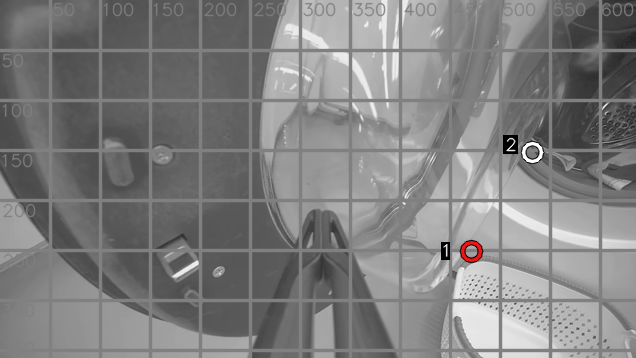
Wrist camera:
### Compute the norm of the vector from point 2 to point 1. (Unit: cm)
19.7

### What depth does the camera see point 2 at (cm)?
31.8

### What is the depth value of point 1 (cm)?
43.0

